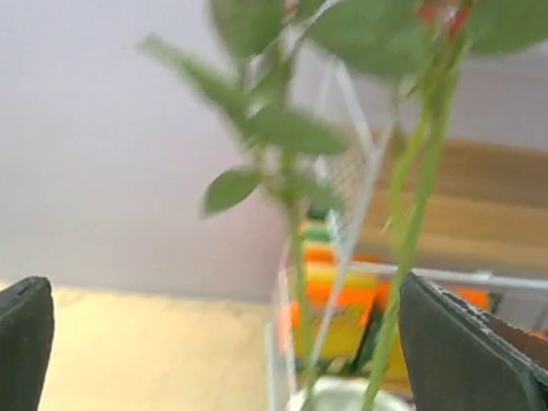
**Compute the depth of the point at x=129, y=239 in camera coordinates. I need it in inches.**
26.6 inches

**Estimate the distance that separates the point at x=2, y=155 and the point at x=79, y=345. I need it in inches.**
8.1 inches

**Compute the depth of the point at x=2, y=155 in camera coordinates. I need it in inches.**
23.9 inches

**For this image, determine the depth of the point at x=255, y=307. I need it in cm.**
72.7 centimeters

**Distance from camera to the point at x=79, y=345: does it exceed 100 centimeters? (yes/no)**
no

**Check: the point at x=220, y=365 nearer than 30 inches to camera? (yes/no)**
yes

